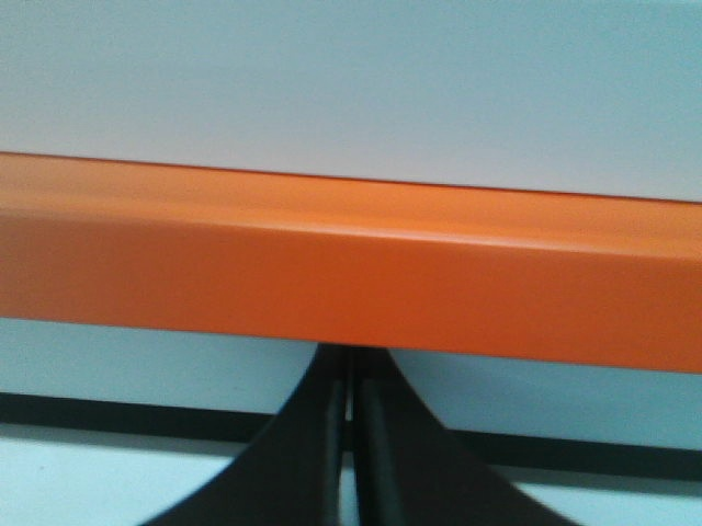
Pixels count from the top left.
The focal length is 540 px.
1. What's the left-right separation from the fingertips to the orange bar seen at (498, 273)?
It comes to 2.0 cm to the right.
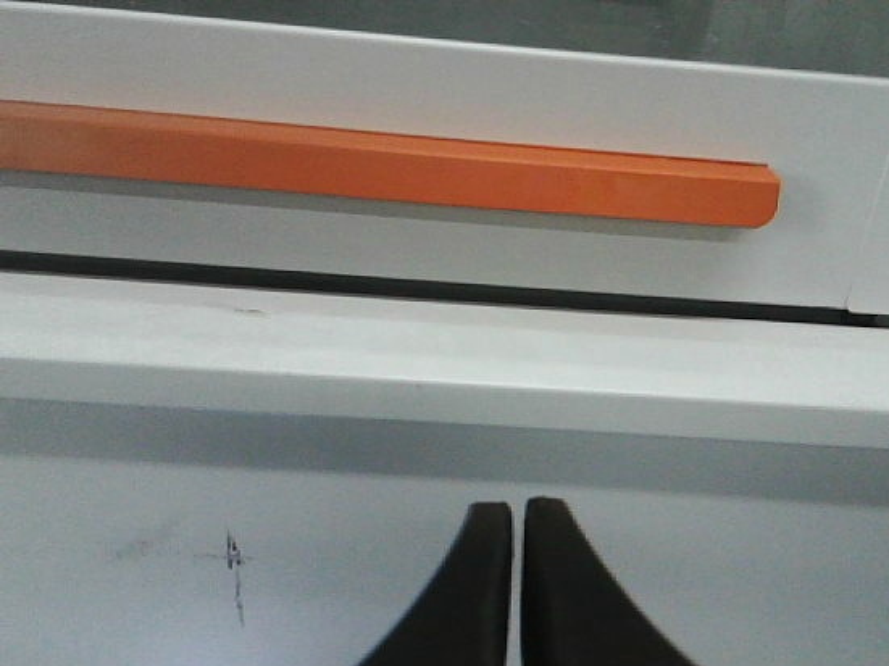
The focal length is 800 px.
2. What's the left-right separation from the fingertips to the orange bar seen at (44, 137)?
It comes to 17.8 cm to the left.
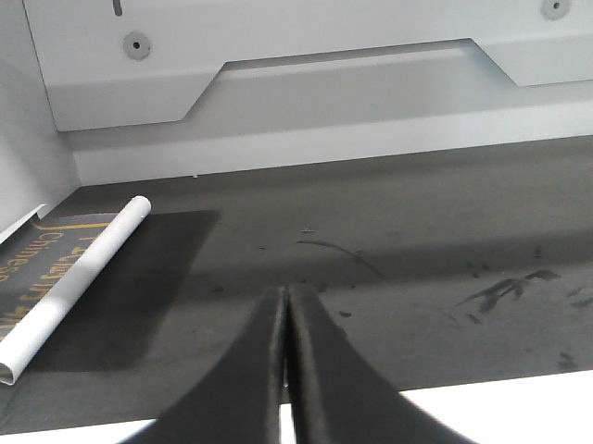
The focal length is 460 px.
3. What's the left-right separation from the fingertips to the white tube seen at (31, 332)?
It comes to 24.1 cm to the left.
